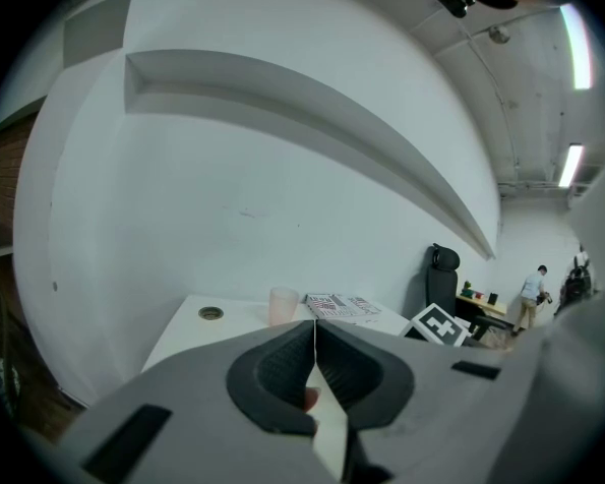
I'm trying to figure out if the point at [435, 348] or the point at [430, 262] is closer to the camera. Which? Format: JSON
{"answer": "point at [435, 348]"}

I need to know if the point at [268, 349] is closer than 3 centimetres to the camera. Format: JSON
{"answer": false}

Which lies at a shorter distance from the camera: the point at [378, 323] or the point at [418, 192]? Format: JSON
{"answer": "point at [378, 323]"}

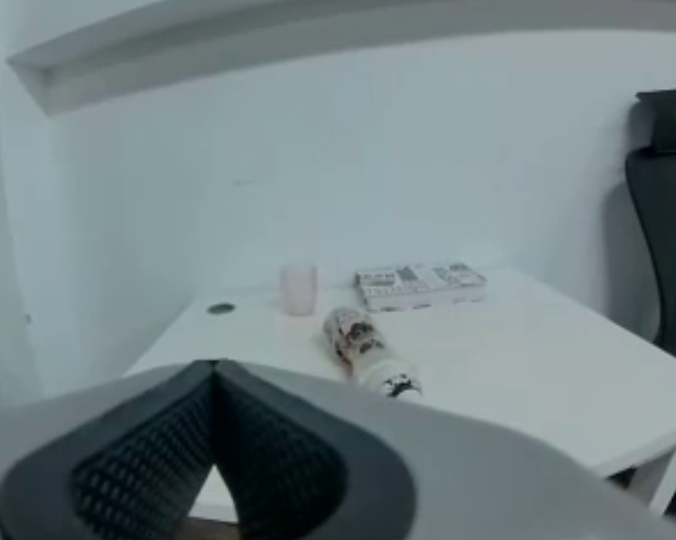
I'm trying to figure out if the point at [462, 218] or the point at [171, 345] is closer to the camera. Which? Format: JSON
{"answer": "point at [171, 345]"}

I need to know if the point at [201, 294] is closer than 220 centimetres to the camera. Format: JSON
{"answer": true}

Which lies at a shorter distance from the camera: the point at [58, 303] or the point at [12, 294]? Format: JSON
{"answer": "point at [12, 294]"}

